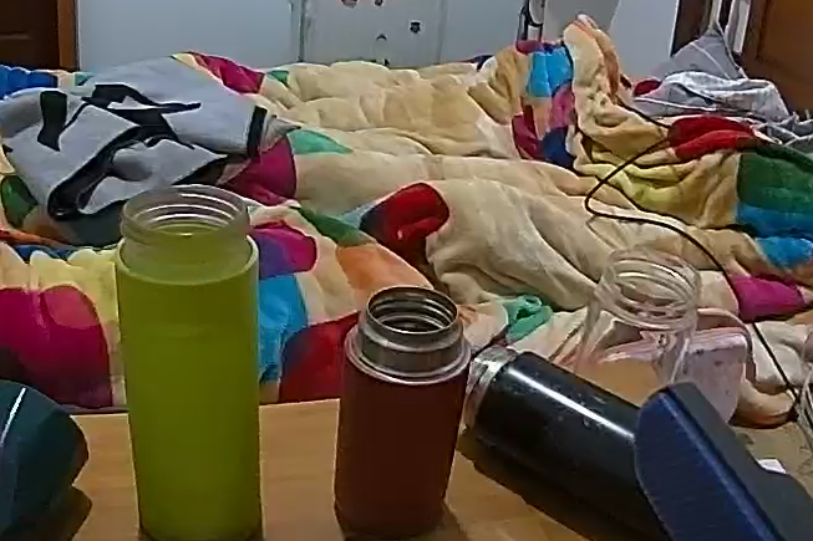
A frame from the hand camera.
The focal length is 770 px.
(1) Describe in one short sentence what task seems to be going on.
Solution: The gripper seems to be getting ready to handle bottles on a wooden table.
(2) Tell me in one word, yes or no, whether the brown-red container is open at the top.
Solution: Yes
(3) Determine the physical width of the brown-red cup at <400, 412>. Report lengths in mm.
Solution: 57 millimetres.
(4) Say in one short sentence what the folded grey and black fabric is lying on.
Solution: The folded grey and black fabric is lying on a multicoloured blanket.
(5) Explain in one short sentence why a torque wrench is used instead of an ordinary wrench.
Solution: A torque wrench lets you tighten a bolt to a set torque so it is neither too loose nor too tight.
